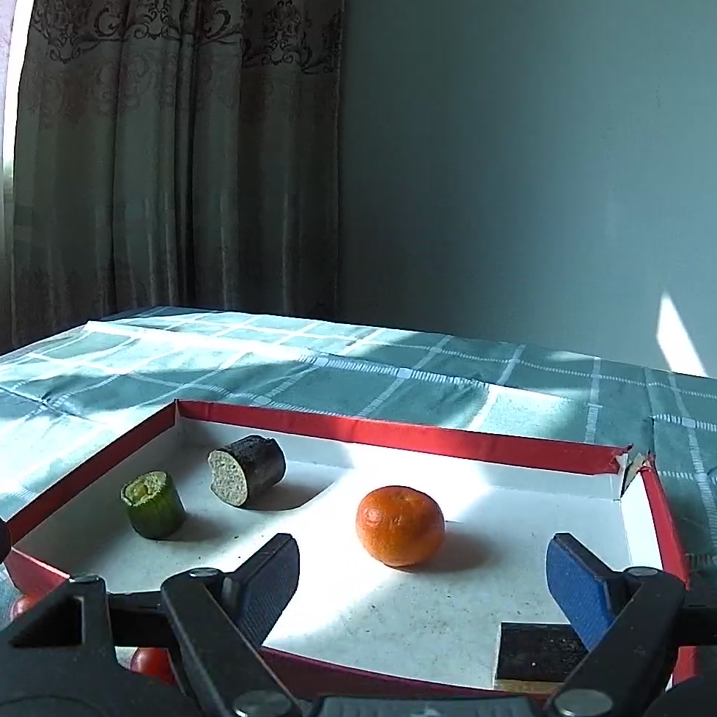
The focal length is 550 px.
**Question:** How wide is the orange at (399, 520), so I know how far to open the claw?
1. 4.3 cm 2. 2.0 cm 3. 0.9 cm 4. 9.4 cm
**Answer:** 1. 4.3 cm

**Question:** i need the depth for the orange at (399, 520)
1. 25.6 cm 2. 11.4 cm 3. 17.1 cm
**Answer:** 1. 25.6 cm

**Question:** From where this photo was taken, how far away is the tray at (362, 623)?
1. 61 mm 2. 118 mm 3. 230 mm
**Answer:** 3. 230 mm

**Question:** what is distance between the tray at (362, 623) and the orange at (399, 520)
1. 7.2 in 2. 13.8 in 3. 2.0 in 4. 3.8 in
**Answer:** 3. 2.0 in

